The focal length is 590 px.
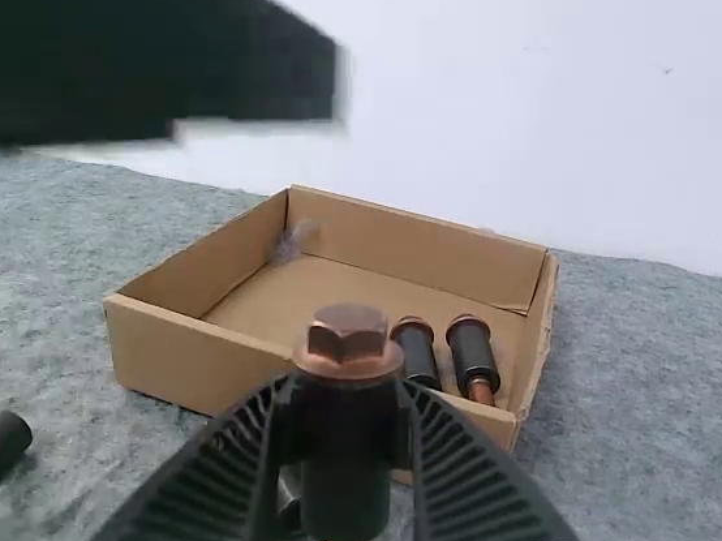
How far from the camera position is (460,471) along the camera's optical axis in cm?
9.3

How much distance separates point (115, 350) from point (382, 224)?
153 millimetres

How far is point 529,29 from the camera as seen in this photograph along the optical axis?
358 mm

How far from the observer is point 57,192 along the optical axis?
16.54 inches

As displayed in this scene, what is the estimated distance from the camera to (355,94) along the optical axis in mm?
405

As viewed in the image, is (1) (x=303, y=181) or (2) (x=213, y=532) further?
(1) (x=303, y=181)

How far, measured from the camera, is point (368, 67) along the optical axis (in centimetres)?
39.5

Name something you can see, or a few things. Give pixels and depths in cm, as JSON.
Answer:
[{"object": "cardboard box", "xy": [180, 344], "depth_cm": 21.1}, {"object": "bolt", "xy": [346, 340], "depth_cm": 11.0}]

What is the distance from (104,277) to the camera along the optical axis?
12.57 inches

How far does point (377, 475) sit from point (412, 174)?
0.320m

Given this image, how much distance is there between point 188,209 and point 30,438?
0.752 feet

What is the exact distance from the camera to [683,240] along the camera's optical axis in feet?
1.271

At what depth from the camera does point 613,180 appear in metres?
0.382

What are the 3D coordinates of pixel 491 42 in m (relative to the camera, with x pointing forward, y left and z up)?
(0.367, -0.083, 0.144)

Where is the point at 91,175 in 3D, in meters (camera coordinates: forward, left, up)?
(0.457, 0.204, 0.072)

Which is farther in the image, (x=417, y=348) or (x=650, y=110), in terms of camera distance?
(x=650, y=110)

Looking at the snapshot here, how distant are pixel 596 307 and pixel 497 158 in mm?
123

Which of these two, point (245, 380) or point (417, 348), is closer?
point (245, 380)
